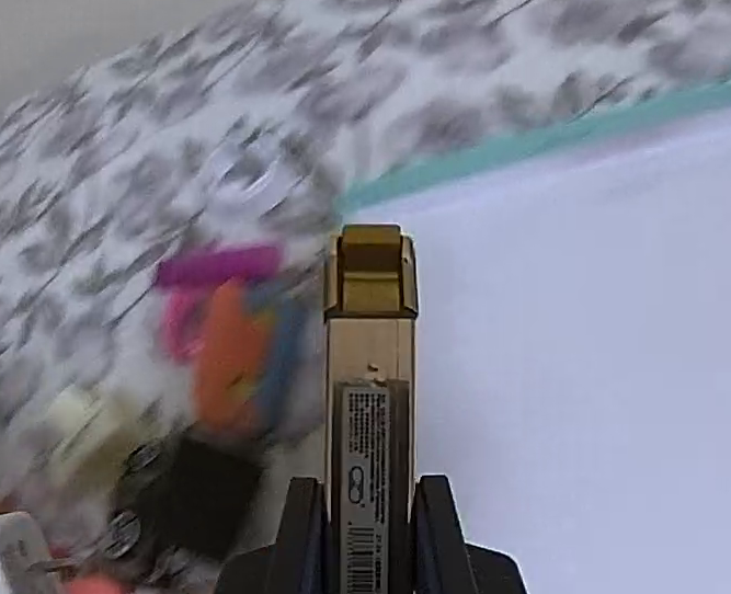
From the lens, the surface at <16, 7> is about 21 inches away.
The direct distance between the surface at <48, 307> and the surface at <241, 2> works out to 12 inches.
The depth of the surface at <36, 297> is 17 inches.
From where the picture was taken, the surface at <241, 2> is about 21 inches away.
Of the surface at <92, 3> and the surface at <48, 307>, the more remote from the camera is the surface at <92, 3>.
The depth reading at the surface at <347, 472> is 4 inches.
